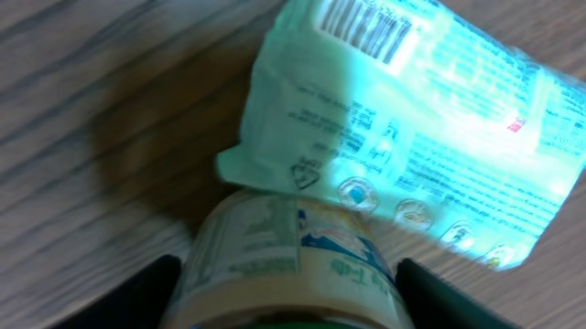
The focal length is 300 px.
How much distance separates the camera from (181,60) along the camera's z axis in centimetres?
9.3

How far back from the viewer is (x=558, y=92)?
97 mm

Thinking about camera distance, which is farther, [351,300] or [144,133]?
[144,133]

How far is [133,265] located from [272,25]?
0.334ft

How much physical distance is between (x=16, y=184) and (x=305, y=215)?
0.307 ft

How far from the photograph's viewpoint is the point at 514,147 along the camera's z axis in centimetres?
9.7

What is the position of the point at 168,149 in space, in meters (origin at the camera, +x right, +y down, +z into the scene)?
(-0.042, -0.005, 0.101)

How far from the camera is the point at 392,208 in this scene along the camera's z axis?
9.7 centimetres

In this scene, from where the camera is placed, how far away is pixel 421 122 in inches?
3.65

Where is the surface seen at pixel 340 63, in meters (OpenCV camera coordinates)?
(0.014, -0.029, 0.086)

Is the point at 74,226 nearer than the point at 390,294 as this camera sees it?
No

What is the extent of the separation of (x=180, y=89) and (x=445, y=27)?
0.278 ft

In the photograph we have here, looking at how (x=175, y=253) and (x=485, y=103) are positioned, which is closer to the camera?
(x=485, y=103)

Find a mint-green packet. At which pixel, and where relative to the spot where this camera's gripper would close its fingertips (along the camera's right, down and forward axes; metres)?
(430, 137), offset (0.045, -0.043, -0.001)

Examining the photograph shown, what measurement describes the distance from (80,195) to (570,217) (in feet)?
0.759

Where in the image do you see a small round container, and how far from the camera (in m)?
(285, 265), 0.066 m

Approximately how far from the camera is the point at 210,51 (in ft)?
0.307

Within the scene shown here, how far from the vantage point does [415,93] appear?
0.091 metres

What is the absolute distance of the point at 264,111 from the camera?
9.2 cm
